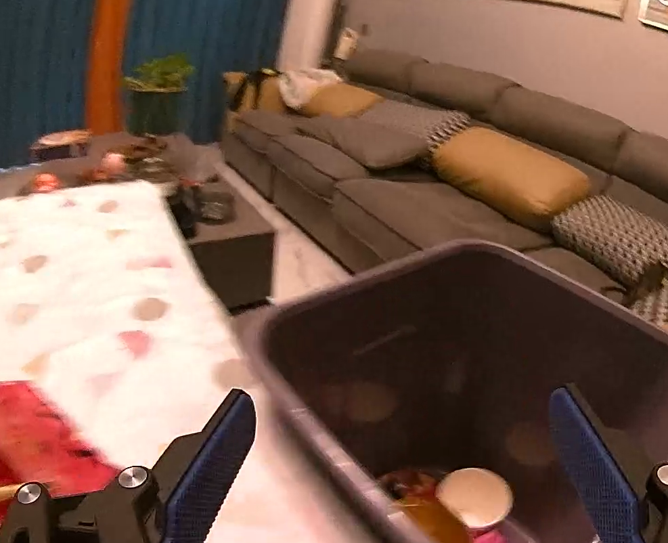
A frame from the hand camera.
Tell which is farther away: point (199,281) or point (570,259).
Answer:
Point (570,259) is the farther one.
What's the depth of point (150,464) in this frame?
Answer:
Depth: 192 mm.
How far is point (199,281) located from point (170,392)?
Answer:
Roughly 133 mm.
